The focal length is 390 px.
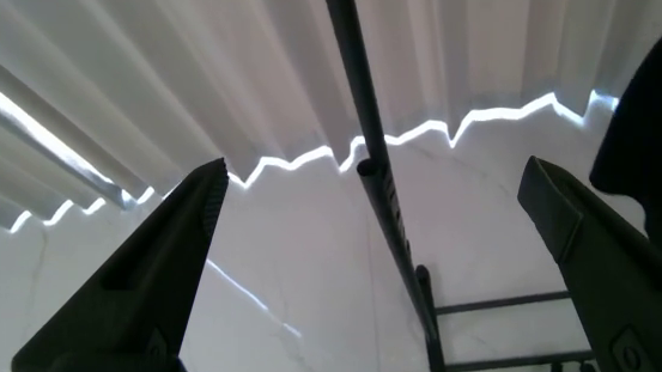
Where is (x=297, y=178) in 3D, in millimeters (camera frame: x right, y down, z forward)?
(-119, -26, 1411)

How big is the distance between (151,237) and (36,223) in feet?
6.102

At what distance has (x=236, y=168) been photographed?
4.729 ft

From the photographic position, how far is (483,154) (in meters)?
1.257

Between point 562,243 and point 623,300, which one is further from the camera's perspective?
point 562,243

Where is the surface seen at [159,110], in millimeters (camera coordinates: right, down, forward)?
(-535, -236, 1228)

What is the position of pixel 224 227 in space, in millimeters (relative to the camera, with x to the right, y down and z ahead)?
(-371, 146, 1373)

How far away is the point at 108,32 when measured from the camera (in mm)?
1003

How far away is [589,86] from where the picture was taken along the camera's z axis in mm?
1199

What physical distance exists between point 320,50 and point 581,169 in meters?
0.847

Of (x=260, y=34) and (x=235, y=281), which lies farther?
(x=235, y=281)

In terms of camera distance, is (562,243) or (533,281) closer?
(562,243)

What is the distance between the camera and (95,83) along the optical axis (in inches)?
44.07

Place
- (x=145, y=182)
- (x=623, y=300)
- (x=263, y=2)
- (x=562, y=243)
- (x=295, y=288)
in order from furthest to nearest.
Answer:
(x=145, y=182) > (x=295, y=288) > (x=263, y=2) > (x=562, y=243) > (x=623, y=300)

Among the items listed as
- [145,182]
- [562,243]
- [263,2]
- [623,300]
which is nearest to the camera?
[623,300]

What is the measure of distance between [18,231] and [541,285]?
6.378ft

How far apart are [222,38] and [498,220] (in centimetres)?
93.4

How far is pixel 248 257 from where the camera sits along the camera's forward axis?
50.85 inches

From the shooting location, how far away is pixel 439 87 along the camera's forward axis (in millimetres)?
1234

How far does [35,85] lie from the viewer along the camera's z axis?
111.1 centimetres

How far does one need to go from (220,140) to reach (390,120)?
1.957 feet

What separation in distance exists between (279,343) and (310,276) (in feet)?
0.682

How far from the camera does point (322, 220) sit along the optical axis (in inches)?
50.87
